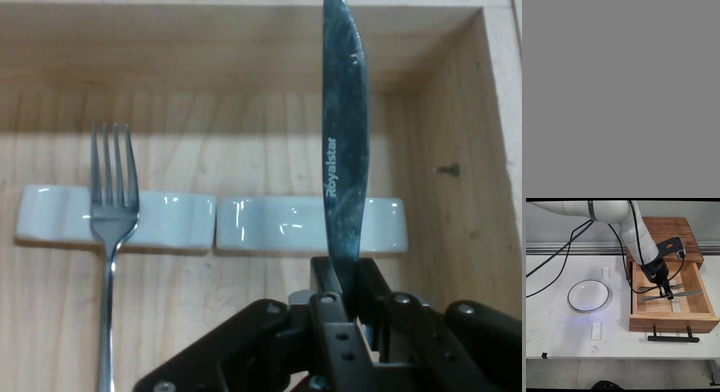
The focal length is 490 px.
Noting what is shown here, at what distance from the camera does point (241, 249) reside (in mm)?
293

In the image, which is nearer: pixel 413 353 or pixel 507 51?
pixel 413 353

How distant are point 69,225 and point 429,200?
0.717 feet

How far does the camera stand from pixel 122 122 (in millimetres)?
323

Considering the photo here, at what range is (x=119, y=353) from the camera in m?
0.282

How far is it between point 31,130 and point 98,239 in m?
0.092

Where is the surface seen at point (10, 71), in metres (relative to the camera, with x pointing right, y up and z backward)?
(-0.152, 0.075, -0.302)

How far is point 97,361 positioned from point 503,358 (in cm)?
22.5

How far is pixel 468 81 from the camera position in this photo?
0.263m

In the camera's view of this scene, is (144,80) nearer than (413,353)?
No

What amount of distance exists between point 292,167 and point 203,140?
0.060m

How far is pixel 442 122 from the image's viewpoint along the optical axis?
298mm

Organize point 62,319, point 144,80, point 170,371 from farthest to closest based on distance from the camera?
point 144,80 > point 62,319 > point 170,371

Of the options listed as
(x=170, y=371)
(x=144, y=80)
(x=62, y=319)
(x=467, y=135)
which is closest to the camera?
(x=170, y=371)

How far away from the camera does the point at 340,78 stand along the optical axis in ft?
0.565

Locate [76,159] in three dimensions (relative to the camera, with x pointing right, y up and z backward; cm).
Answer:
(-11.7, 2.3, -31.4)

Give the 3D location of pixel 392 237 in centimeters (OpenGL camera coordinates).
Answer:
(7.9, -2.5, -29.7)

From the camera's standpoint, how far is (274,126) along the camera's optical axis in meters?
0.326

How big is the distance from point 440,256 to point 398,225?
30mm

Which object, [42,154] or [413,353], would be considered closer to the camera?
[413,353]

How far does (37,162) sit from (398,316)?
0.262 m

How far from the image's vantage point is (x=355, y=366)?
101 millimetres

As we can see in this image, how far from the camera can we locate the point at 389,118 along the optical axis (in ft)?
1.081
